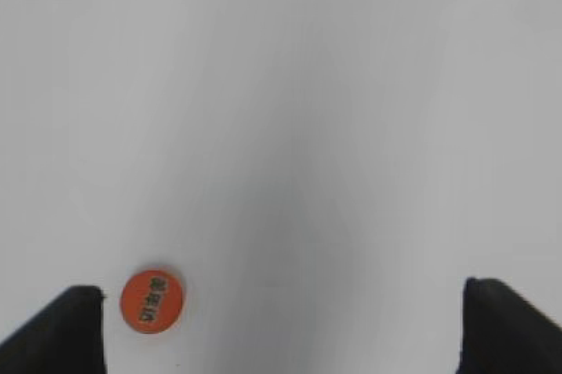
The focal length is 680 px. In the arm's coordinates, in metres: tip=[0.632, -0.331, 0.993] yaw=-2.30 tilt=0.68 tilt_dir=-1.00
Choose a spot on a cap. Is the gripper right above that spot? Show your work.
Cap: pixel (152, 298)
Where the gripper would land: (187, 345)
Gap right in the picture ≈ -0.017 m
Gap up in the picture ≈ 0.020 m
Picture right, in the arm's axes = (cos(yaw), sin(yaw)) = (cos(-2.30), sin(-2.30)) = (-0.666, -0.746)
Picture up, in the arm's axes = (-sin(yaw), cos(yaw)) = (0.746, -0.666)
Move = gap right × picture right + gap up × picture up = -0.017 × (-0.666, -0.746) + 0.020 × (0.746, -0.666) = (0.026, -0.001) m
Goal = tip + move = (0.632, -0.331) + (0.026, -0.001) = (0.658, -0.332) m
Length of the move = √(0.026² + (-0.001)²) = 0.026 m
Lined up (within 0.02 m)? 0.026 ≥ 0.02, so no
